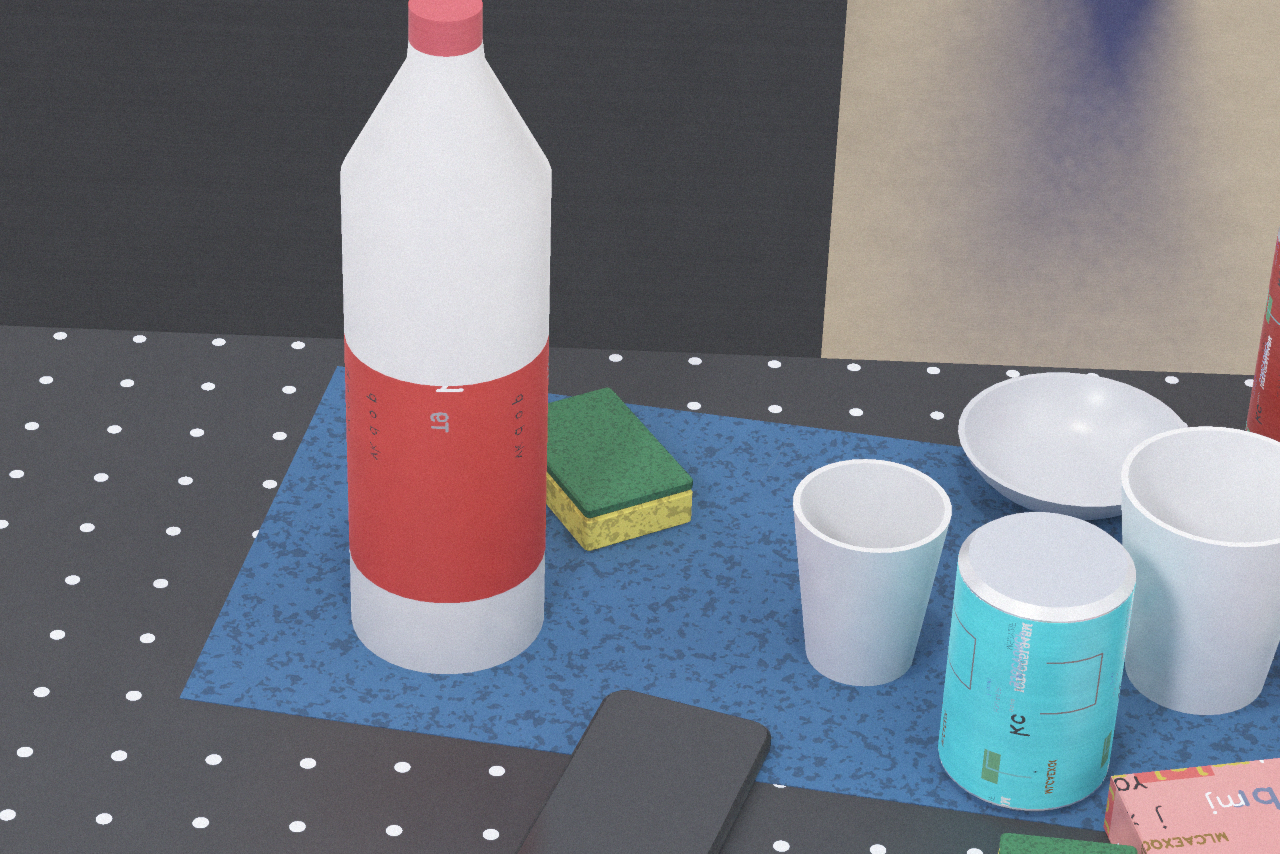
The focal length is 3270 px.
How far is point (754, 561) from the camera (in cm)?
153.6
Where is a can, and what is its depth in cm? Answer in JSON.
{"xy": [1035, 660], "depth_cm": 134.5}
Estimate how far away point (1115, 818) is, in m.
1.37
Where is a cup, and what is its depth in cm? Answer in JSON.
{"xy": [1199, 583], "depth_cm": 140.1}
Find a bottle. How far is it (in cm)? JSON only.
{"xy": [446, 358], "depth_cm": 136.4}
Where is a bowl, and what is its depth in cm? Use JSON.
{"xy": [1060, 439], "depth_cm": 161.8}
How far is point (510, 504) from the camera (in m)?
1.42
